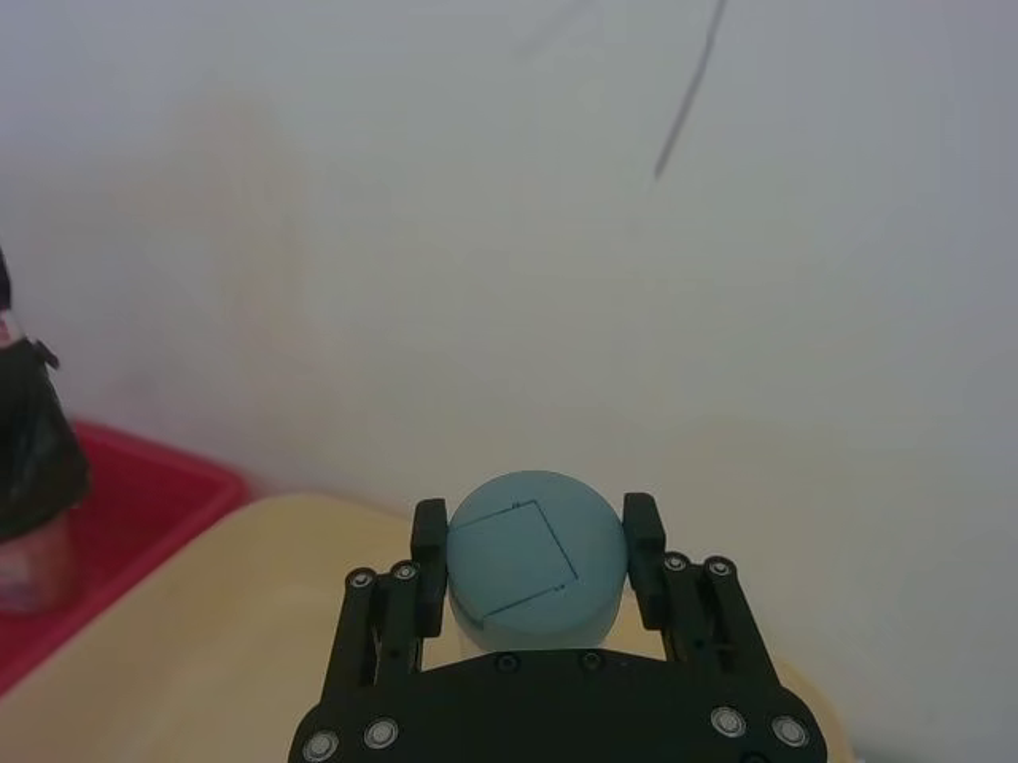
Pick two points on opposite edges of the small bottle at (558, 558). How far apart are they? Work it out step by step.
Actual size ≈ 4.6 cm
Edges: (447, 562), (627, 557)
Apparent size = sqrt((627 - 447)^2 + (562 - 557)^2) = 180 px
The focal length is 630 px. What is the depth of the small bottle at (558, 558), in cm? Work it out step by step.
Depth = focal length * actual size / apparent size = 630 * 4.6 / 180 = 16.1 cm
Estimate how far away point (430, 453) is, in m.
0.38
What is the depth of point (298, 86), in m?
0.30
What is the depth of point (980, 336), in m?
0.25
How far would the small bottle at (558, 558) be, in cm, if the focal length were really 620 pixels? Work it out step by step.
Depth = focal length * actual size / apparent size = 620 * 4.6 / 180 = 15.8 cm
